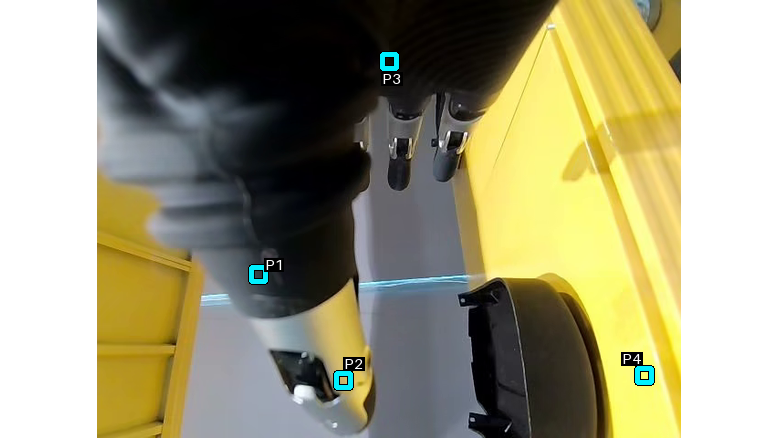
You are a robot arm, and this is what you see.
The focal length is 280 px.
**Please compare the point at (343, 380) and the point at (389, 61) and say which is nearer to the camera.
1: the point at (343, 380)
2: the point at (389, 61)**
2: the point at (389, 61)

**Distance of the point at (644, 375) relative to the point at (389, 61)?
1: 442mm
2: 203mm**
2: 203mm

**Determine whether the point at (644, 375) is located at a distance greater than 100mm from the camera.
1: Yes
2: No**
1: Yes

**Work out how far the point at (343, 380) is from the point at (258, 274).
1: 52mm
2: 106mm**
1: 52mm

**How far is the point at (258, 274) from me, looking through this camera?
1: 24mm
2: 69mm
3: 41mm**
2: 69mm

